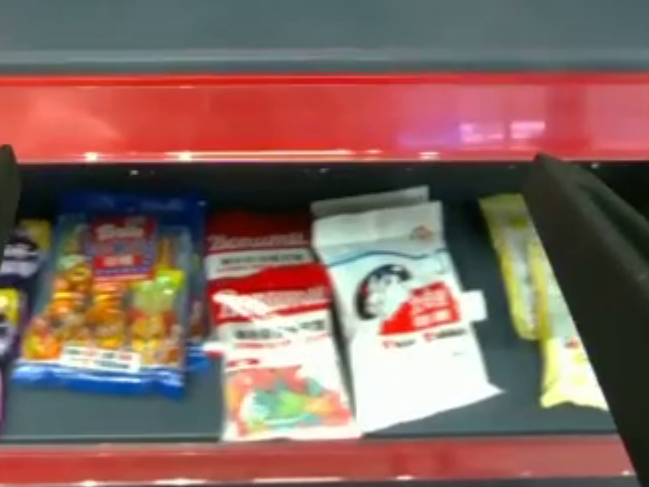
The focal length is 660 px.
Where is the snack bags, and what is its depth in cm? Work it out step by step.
Position in the image: (251, 323)
Opposite edges: (275, 268), (291, 438)
Apparent size = √((291 − 275)² + (438 − 268)²) = 171 px
True size ≈ 16.2 cm
Distance from the camera = focal length × true size ÷ apparent size = 660 × 16.2 ÷ 171 = 62.5 cm
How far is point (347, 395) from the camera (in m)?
0.622
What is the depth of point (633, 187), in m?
0.765
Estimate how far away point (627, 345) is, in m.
0.095
